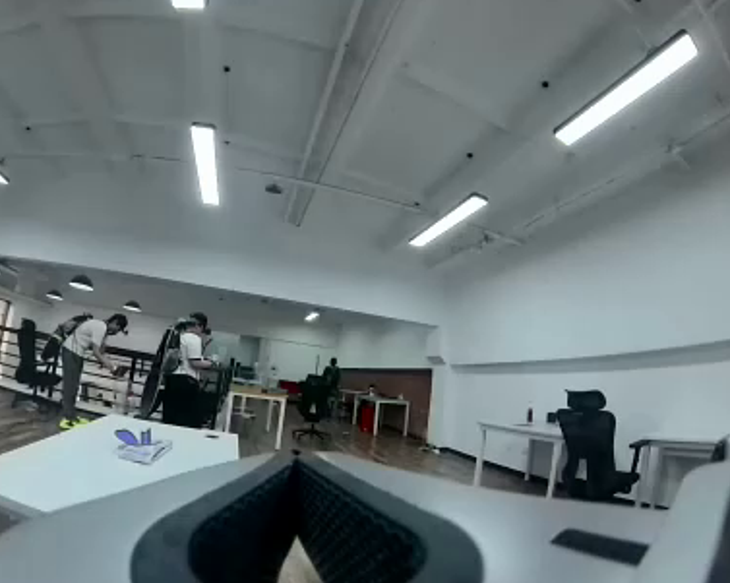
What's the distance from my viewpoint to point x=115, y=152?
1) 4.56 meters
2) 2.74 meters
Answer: 2
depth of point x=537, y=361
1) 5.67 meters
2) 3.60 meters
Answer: 2
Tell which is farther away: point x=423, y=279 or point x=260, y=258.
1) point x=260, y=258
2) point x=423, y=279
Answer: 2
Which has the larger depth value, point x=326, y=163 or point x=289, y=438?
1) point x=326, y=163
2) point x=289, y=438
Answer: 2
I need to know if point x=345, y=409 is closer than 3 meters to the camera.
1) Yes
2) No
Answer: 2
